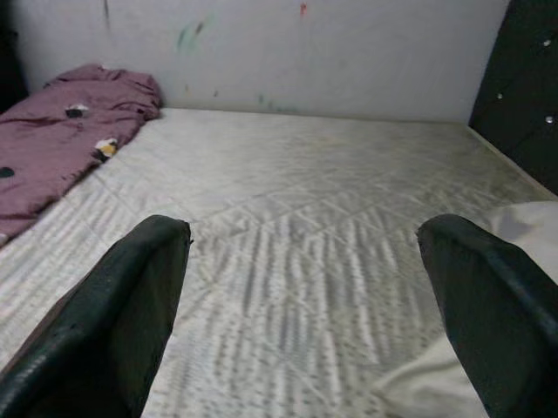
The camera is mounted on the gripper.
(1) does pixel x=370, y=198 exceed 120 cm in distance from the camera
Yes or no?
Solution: no
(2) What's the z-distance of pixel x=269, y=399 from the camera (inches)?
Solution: 18.0 in
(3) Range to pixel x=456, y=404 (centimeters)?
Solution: 37.5 cm
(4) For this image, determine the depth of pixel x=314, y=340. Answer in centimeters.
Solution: 53.6 cm
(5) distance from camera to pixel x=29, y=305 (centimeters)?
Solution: 57.7 cm
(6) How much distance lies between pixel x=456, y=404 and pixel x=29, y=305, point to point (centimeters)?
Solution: 62.4 cm
